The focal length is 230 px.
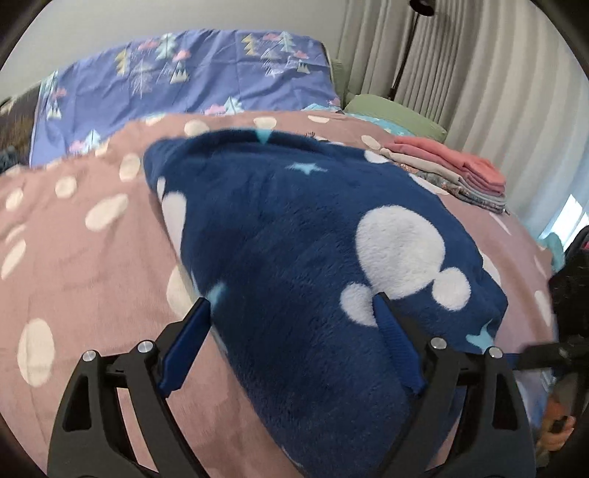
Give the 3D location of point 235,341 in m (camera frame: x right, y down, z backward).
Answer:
(-0.029, 0.052, -0.105)

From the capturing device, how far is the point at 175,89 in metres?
0.68

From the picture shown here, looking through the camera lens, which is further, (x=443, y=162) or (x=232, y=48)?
(x=232, y=48)

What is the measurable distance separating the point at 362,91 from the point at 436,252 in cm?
145.4

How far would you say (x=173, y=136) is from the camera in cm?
46.1

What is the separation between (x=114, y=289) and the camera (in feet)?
0.49

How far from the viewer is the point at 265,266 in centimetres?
11.5

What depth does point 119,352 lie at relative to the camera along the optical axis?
4.53 inches

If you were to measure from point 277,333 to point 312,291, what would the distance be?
26 mm

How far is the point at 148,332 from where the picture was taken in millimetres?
133

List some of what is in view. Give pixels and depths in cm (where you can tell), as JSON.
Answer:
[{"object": "pink blanket", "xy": [92, 265]}, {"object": "navy fleece garment", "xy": [295, 235], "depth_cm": 12.5}]

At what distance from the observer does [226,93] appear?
2.599ft

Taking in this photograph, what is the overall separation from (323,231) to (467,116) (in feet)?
3.84

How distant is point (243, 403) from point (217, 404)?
1.6cm

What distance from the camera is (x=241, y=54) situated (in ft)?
2.49

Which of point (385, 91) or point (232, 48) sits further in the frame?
point (385, 91)

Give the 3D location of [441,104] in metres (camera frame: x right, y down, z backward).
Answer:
(0.727, -0.657, -0.783)
